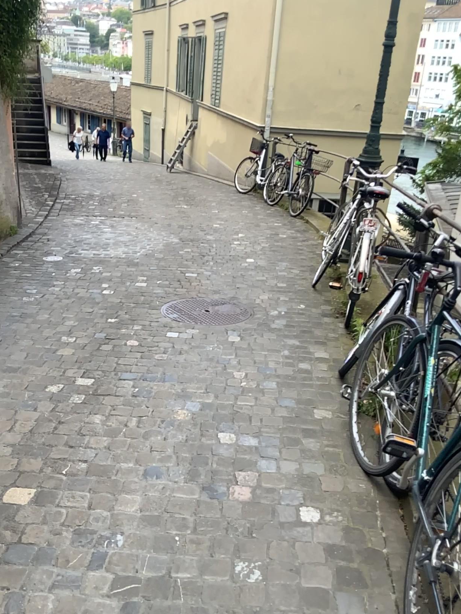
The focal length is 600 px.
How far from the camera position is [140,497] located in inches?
91.9

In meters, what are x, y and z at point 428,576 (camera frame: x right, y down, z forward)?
(0.54, 0.73, 1.63)

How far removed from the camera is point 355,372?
291 cm

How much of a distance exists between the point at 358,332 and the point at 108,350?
5.40ft

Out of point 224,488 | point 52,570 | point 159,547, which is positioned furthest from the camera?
point 224,488

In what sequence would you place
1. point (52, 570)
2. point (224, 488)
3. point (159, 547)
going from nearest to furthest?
point (52, 570)
point (159, 547)
point (224, 488)

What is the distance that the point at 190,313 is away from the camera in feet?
14.8

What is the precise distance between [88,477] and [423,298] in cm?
159

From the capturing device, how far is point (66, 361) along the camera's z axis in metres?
3.52

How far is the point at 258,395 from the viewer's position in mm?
3248

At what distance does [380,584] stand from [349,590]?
0.11 meters

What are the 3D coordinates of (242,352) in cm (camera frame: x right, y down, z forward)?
(7, 29, 381)

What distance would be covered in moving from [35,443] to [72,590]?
0.93 meters

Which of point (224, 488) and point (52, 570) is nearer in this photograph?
point (52, 570)

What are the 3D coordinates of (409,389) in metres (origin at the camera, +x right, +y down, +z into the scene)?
(0.76, 0.35, 2.56)

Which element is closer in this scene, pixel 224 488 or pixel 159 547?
pixel 159 547

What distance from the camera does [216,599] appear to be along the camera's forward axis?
185 cm

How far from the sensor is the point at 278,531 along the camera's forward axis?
2176mm

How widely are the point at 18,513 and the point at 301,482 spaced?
1115mm

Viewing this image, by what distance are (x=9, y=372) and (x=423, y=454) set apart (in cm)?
230

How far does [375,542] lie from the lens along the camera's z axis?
2143 mm

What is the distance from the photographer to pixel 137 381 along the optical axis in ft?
10.9
